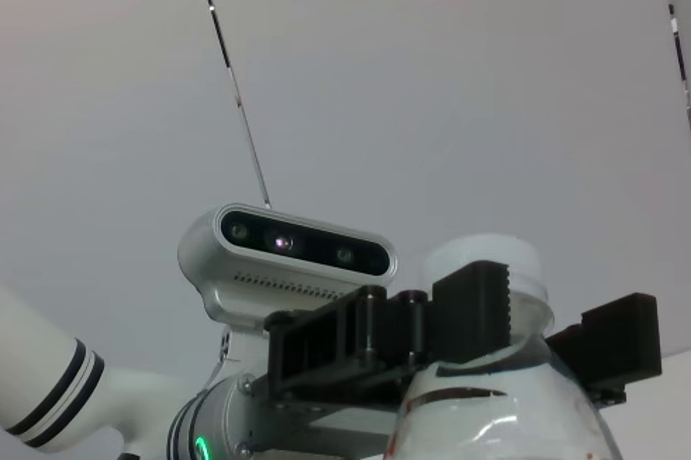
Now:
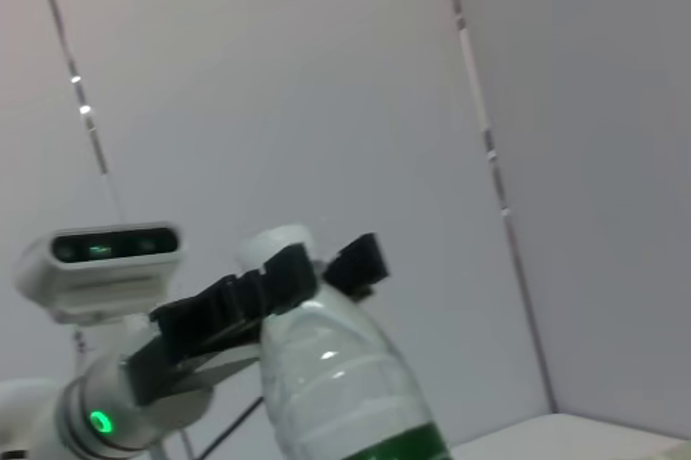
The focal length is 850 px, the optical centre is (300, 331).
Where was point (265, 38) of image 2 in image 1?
out of view
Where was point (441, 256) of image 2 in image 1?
[611, 157]
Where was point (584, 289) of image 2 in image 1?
out of view
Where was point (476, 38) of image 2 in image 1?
out of view
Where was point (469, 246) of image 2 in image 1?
[646, 145]
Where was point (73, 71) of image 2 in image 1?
out of view
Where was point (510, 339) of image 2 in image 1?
[686, 255]
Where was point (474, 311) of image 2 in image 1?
[646, 222]
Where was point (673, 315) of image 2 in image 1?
out of view
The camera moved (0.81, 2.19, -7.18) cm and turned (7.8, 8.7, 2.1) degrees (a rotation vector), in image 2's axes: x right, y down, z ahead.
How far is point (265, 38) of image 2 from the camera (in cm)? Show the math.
Same point in image 1: out of view, so can't triangulate
Depth by eye ≈ 85.2 cm
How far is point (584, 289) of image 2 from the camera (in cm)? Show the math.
Same point in image 1: out of view, so can't triangulate
Depth by eye ≈ 83.7 cm
